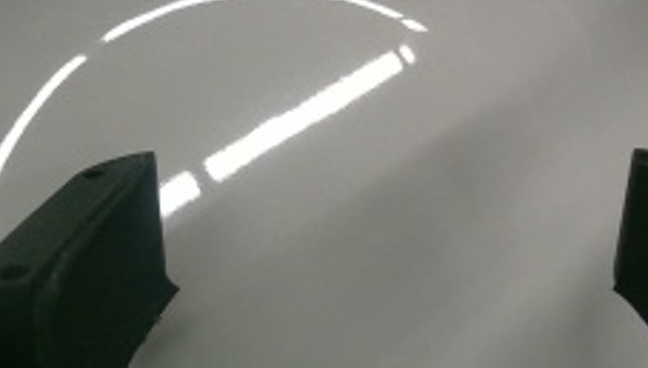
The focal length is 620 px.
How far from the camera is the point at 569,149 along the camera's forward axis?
147mm

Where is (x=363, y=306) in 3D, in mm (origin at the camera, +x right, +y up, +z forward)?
(8, -26, 132)

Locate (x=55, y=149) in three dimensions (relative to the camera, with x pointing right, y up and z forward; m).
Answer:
(-0.056, 0.007, 0.129)

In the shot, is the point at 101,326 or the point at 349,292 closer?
the point at 101,326

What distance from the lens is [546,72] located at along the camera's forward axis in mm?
148

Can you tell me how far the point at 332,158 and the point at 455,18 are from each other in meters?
0.047

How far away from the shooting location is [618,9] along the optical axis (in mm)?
144

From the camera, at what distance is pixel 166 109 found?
13.6cm

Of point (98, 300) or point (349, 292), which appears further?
point (349, 292)

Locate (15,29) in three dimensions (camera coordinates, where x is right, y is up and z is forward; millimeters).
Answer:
(-63, 32, 126)

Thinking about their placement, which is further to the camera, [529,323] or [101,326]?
[529,323]

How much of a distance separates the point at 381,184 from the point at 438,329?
0.111 feet

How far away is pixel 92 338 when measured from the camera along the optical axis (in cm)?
7.2

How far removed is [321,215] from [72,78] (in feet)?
0.200

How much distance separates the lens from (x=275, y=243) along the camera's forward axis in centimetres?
13.3

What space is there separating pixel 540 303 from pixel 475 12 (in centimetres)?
7.0

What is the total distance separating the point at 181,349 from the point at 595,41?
4.61 inches

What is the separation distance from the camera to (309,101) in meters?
0.143

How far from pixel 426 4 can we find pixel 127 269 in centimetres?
10.1

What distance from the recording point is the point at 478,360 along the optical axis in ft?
0.435

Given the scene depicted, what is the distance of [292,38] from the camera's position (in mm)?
146
